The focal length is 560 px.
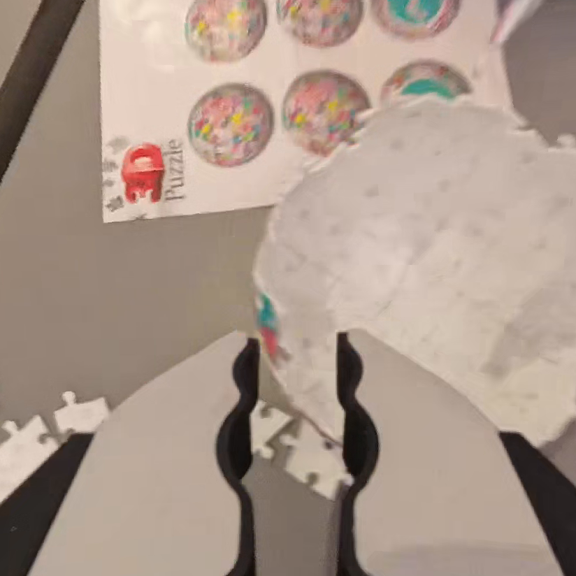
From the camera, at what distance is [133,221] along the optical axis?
30.4 centimetres

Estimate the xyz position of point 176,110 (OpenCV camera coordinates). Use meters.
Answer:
(-0.059, -0.089, 0.319)

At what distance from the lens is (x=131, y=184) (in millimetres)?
310

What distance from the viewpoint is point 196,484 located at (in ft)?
0.264

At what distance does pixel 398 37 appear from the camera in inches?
12.40

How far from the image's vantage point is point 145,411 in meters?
0.097

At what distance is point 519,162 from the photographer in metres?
0.189

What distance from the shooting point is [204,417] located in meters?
0.096

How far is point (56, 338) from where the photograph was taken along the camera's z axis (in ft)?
0.955

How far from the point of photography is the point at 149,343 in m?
0.285
